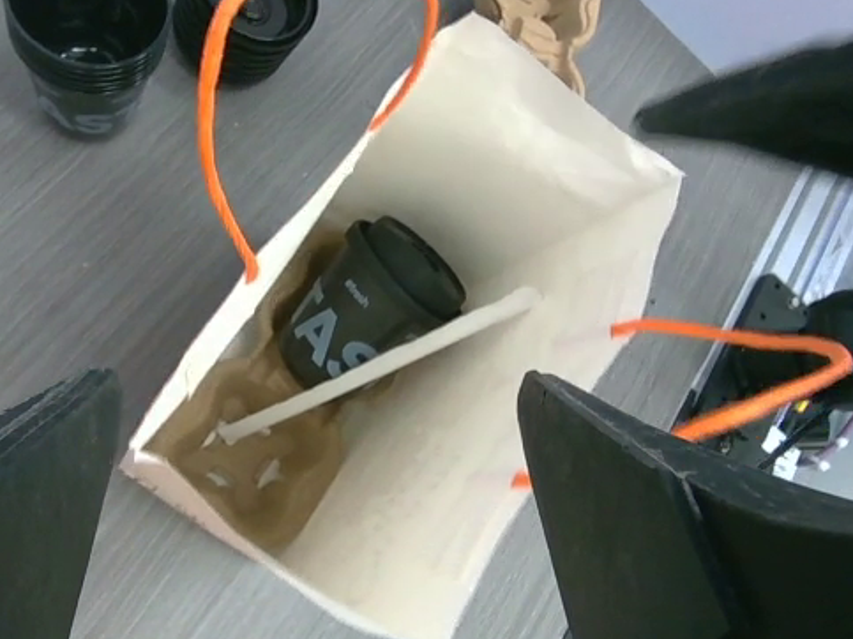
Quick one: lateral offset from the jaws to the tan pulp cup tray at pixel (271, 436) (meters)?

Roughly 0.037 m left for the tan pulp cup tray at pixel (271, 436).

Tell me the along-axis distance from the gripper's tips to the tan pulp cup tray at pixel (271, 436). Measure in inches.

5.6 in forward.

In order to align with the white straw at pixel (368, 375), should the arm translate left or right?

Hmm, right.

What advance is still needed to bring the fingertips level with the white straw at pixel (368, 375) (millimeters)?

Approximately 134 mm.

